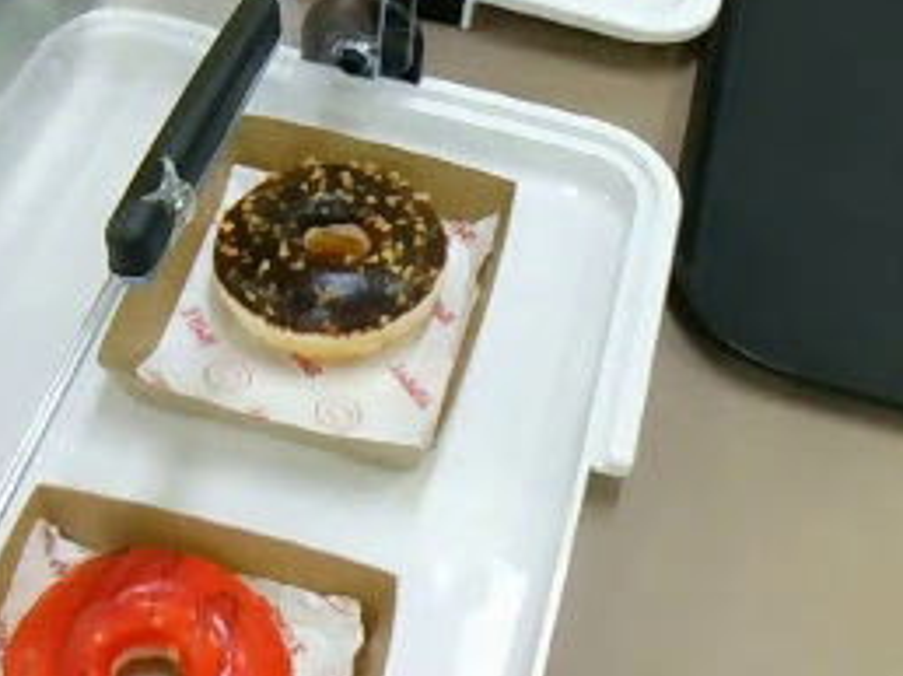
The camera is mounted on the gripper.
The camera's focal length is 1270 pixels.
Which way in the image should the red-glazed donut @ (127, 607) be dragged so it ends up nearer the crumb-topped chocolate donut @ (330, 250), right or left?
=> right
A person faces the camera. To push the red-glazed donut @ (127, 607) toward the crumb-topped chocolate donut @ (330, 250), which way should they slide it, their left or right?
=> left
